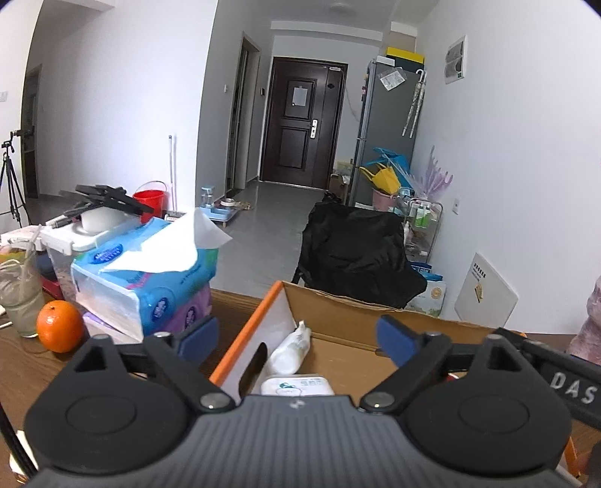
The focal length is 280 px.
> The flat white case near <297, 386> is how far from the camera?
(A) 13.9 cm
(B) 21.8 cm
B
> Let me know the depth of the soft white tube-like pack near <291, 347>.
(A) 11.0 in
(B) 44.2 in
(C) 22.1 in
A
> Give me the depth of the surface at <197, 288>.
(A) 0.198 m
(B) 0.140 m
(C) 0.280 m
C
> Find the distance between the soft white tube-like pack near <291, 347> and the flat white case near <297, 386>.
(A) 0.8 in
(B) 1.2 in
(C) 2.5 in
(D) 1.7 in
C
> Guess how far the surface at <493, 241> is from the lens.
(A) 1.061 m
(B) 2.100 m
A
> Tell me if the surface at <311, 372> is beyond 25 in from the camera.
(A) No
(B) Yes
A
